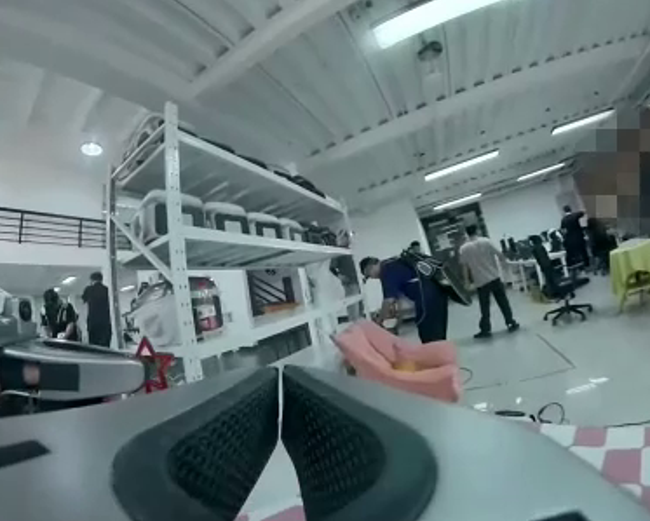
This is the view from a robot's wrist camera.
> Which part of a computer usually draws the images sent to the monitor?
The graphics processor (GPU)
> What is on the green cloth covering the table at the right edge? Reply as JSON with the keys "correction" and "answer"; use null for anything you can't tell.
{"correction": "The cloth at the right edge is yellow, not green.", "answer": null}
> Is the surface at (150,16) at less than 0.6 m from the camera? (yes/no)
no
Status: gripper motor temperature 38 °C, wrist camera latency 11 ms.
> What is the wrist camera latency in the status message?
The wrist camera latency is 11 ms.
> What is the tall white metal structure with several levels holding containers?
It is a set of storage shelves.
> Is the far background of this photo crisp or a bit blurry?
A bit blurry
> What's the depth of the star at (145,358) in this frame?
about 0.17 m
